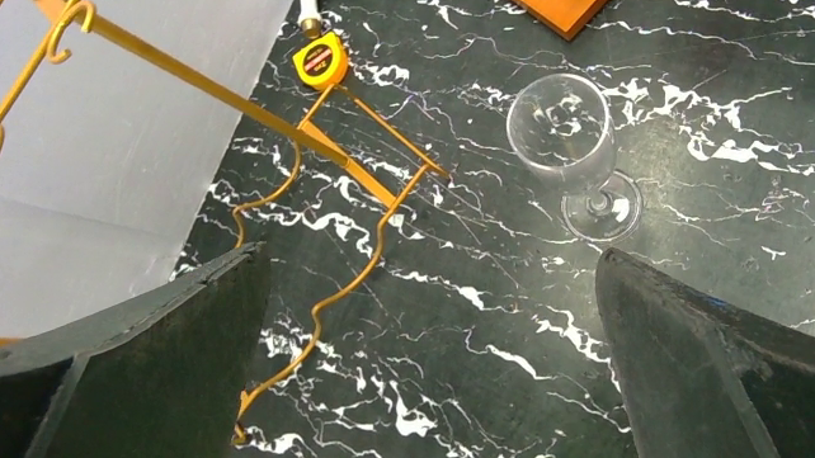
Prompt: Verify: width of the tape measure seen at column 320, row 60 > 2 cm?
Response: Yep.

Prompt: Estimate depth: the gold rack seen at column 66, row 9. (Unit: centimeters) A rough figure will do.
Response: Around 26 cm.

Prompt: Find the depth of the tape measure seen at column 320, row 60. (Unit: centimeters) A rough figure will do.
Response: Around 61 cm.

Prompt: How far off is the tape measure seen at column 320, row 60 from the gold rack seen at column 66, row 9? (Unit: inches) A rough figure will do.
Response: Around 14 in.

